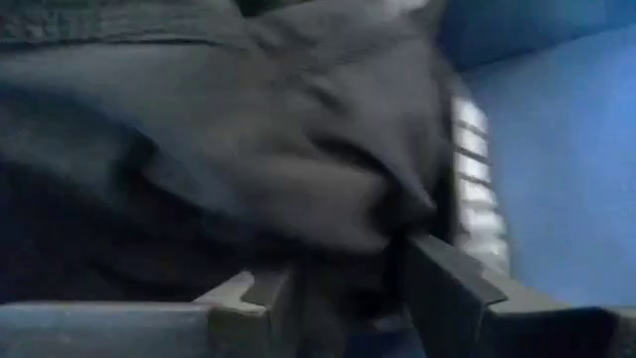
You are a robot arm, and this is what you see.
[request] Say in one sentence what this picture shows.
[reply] A gripper is close to a bunched, dark, creased material, with a blue surface to the right.
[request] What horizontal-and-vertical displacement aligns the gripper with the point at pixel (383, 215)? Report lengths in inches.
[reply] right: 0.3 inches, up: 0.6 inches
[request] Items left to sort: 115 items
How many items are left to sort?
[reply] 115 items
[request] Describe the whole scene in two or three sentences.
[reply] A blurry, dark view shows a large piece of creased, dark grey to black material filling the left and middle. A white strip with dark lines across it runs beside the material, with a plain blue surface on the right. Two gripper jaws reach in from the bottom edge.
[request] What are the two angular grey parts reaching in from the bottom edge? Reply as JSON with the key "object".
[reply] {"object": "gripper jaws"}
